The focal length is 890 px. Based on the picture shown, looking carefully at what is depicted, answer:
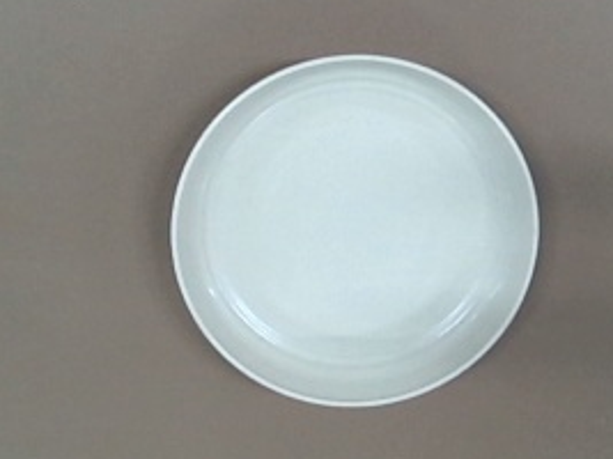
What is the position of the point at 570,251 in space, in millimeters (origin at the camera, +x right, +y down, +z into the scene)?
(153, 12, 507)

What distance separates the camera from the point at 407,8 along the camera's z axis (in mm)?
470

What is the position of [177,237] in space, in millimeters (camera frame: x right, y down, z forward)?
(-68, 4, 482)

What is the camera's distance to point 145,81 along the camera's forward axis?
482mm

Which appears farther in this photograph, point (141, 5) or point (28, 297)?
point (28, 297)

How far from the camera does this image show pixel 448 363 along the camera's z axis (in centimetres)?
50.7

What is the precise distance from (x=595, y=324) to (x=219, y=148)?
243 millimetres

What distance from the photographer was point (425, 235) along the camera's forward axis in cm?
49.9

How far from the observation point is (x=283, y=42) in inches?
18.71

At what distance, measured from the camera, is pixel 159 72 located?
48.0 cm

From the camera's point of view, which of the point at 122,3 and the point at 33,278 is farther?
the point at 33,278

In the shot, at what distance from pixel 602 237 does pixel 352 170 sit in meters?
0.15

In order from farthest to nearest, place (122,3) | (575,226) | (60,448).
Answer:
(60,448), (575,226), (122,3)

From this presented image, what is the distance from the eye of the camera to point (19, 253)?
50.9 centimetres

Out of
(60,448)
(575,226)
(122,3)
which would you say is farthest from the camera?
(60,448)

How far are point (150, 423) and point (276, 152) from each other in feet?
0.60

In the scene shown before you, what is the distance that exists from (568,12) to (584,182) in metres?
0.10

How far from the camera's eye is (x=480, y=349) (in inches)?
19.73

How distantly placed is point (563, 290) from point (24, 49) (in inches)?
12.96

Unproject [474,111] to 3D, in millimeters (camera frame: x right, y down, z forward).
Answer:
(89, -63, 468)

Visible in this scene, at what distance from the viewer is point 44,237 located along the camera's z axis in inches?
19.92

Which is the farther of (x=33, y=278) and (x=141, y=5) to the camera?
(x=33, y=278)

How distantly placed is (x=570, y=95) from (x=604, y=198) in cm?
6.4
